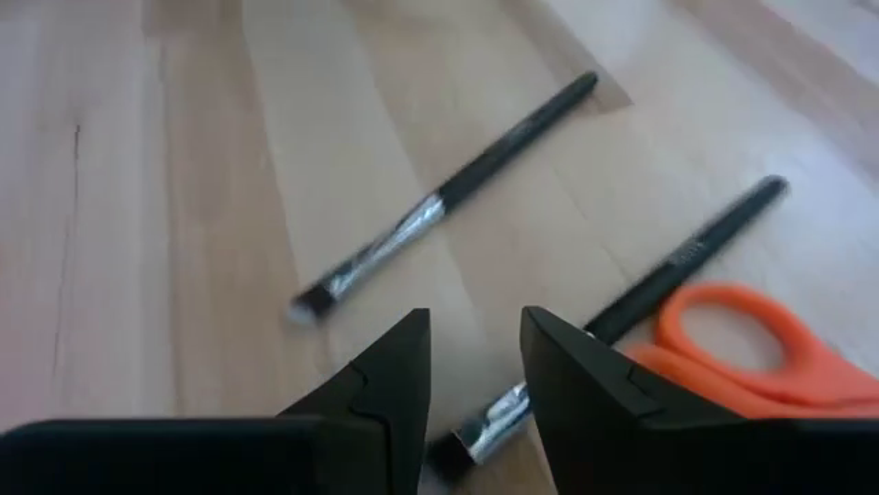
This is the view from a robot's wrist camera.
How far is the orange-handled scissors seen at (749,358) from my fingertips, in m? Number only.
0.067
distance left right from fingers to the thin dark-handled brush seen at (646,296), in m? Number only. Count right as positive.
0.043
How much further along its pointing direction must the tool tip go to reach the level of the thin dark-handled brush seen at (646,296), in m? Number only.
0.009
